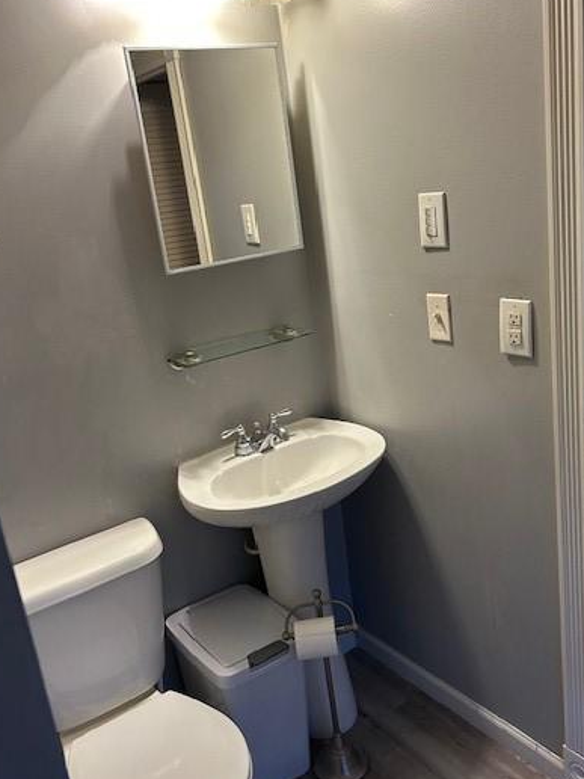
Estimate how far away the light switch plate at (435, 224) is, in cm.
163.0
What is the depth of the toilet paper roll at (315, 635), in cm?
170.7
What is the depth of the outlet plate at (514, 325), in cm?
151.6
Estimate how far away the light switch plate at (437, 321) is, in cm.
170.1
